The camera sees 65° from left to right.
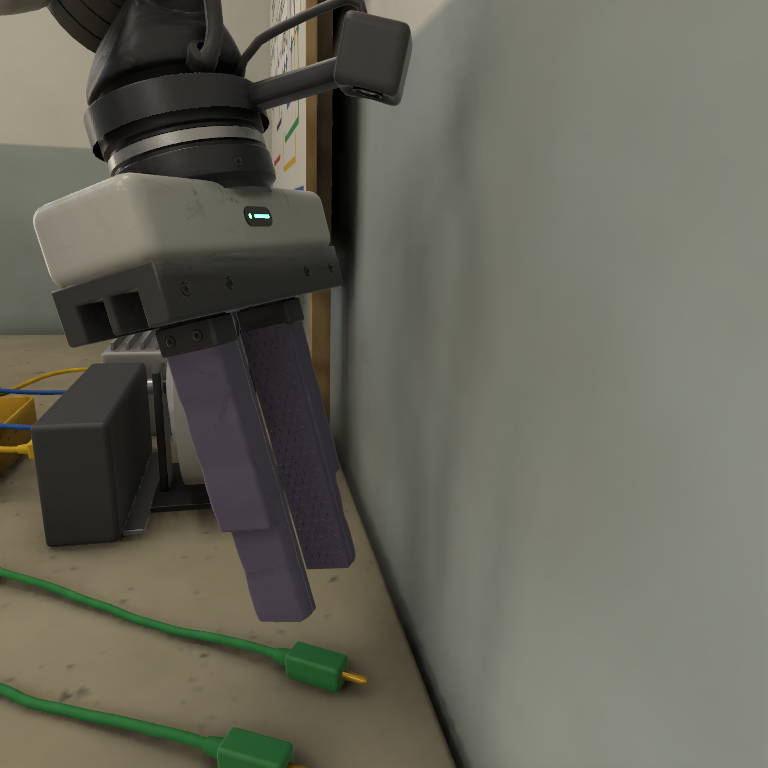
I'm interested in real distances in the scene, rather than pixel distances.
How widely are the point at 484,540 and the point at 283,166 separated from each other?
544 mm

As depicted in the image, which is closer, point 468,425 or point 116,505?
point 468,425

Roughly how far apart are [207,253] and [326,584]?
0.743 ft

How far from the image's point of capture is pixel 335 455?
11.36 inches

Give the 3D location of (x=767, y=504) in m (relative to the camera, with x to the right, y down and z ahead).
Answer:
(0.064, 0.020, 0.100)

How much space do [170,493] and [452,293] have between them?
30.8 centimetres

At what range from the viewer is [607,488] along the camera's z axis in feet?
0.475

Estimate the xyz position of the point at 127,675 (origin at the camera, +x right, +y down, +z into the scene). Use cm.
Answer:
(-12.3, 13.9, 28.6)

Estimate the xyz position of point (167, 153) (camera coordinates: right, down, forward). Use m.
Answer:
(-0.077, -0.082, 0.213)

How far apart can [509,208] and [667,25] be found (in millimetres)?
77

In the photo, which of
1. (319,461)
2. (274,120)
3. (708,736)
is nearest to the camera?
(708,736)

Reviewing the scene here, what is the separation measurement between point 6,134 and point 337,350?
0.750m

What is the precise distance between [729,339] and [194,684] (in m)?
0.275

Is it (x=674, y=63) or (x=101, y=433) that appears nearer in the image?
(x=674, y=63)

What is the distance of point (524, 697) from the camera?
7.61 inches

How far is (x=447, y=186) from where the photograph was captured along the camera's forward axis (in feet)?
0.823

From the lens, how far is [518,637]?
19.6 cm

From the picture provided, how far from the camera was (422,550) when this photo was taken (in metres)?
0.305

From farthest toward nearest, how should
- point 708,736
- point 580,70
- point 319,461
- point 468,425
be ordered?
point 319,461
point 468,425
point 580,70
point 708,736

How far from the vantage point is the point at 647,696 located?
0.132 meters

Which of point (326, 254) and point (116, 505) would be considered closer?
point (326, 254)

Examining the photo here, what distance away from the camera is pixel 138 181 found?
0.183 metres

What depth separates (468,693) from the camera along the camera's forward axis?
24.4 cm
